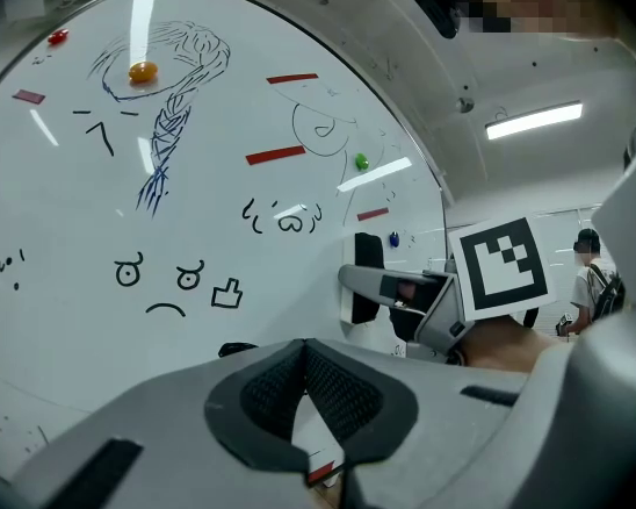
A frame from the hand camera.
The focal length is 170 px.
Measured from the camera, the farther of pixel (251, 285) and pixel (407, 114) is pixel (407, 114).
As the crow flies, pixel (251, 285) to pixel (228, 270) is 25 mm.
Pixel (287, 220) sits 176 mm from the camera.
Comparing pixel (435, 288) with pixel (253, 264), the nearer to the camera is pixel (435, 288).
